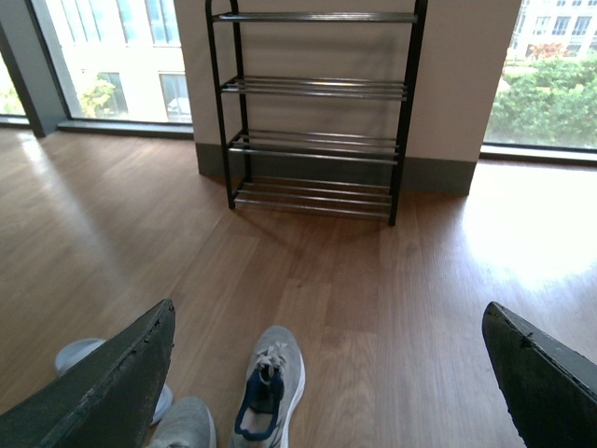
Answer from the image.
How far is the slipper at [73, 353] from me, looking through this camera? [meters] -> Roughly 0.704 meters from the viewpoint.
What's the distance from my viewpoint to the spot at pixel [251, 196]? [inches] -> 48.6 inches or so.
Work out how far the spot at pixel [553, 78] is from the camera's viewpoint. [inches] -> Approximately 59.7 inches.
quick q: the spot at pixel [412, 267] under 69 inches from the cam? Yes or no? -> yes
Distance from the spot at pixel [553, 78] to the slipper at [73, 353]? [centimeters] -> Straight line: 189.5 centimeters.
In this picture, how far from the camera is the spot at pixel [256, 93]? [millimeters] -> It's about 1160 millimeters away.
